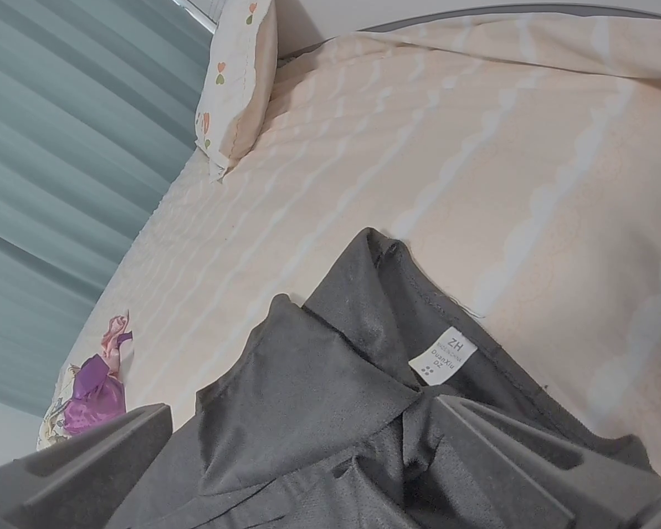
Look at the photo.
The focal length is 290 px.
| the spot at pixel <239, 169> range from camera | 0.486 m. |
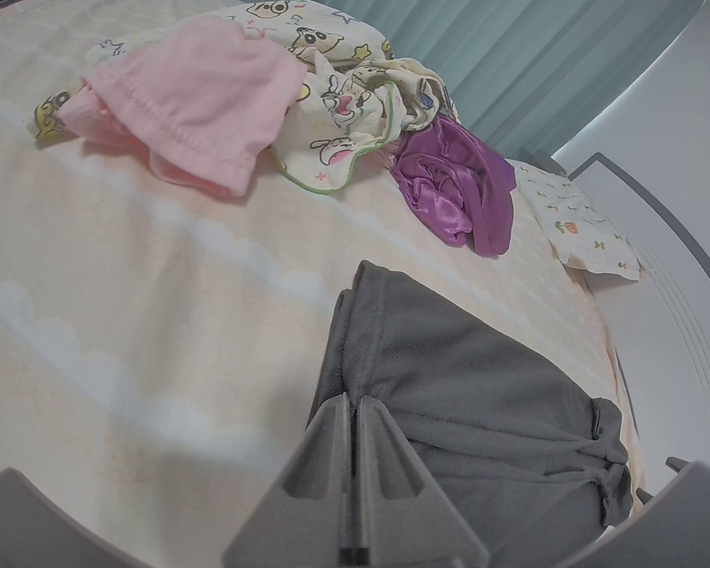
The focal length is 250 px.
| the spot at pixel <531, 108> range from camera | 1.038 m. |
